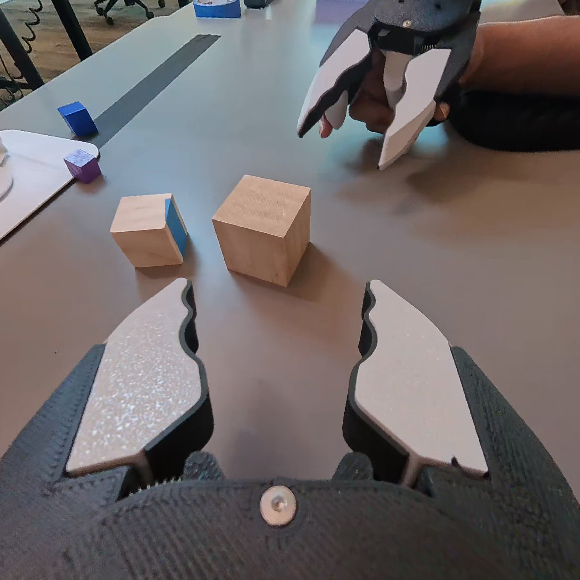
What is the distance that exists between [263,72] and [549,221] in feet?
1.337

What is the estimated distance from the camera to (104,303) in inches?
8.55

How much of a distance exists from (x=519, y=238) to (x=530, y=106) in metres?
0.175

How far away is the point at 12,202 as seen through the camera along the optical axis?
281 mm

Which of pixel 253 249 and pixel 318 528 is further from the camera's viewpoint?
pixel 253 249

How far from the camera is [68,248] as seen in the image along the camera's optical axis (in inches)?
9.86

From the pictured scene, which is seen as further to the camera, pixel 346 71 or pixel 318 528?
pixel 346 71

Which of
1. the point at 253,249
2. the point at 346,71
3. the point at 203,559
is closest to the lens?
the point at 203,559

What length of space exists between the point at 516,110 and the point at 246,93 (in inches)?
12.25

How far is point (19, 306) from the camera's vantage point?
0.217 m

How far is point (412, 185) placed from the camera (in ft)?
0.941

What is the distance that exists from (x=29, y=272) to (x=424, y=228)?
1.063 ft

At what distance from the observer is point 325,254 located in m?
0.240

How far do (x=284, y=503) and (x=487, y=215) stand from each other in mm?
287

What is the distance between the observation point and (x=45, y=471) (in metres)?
0.055

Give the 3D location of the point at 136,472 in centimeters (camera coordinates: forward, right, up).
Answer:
(5.9, -3.1, -3.7)

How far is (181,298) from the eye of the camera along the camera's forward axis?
0.108 meters

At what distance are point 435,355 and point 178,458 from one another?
73 millimetres

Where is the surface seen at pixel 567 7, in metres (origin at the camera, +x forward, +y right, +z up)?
(0.749, 0.650, 0.661)

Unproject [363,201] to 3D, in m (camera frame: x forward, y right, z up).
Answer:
(0.276, 0.066, 0.080)

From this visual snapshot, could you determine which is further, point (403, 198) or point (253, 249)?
point (403, 198)

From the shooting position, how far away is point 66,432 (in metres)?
0.062

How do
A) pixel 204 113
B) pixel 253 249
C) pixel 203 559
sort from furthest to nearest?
1. pixel 204 113
2. pixel 253 249
3. pixel 203 559
